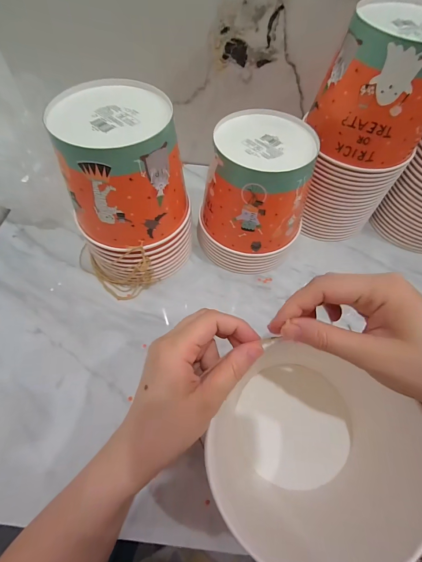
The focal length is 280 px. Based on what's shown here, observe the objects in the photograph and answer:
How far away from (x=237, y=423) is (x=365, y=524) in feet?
0.508

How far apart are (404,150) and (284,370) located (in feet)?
1.059

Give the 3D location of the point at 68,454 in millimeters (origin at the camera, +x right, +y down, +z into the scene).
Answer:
(-165, 201, 325)

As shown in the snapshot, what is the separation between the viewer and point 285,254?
48.4 centimetres

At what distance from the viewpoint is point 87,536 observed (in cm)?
21.2

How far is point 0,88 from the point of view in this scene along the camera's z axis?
463mm

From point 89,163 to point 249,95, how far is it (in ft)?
1.093

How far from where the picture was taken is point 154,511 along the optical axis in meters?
0.300

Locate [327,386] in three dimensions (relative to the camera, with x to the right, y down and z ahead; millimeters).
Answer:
(140, 128, 338)

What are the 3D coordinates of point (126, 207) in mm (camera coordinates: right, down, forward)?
(-94, -82, 316)

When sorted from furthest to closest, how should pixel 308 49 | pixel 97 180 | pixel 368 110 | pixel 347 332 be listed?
1. pixel 308 49
2. pixel 368 110
3. pixel 97 180
4. pixel 347 332

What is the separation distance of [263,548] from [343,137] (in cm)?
42.9

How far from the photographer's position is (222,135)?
349 mm

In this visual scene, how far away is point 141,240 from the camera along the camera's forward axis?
14.18 inches

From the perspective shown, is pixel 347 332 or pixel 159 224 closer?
pixel 347 332

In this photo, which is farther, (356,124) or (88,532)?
(356,124)

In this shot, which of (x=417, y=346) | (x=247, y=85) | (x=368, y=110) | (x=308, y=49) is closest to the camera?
(x=417, y=346)

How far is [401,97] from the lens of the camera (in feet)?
1.014

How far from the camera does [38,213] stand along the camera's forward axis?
46.8cm

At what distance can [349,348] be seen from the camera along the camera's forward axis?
7.54 inches

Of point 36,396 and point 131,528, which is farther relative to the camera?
point 36,396

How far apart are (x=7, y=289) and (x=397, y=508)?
55.9cm

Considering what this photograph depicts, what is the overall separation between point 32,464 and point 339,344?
13.94 inches
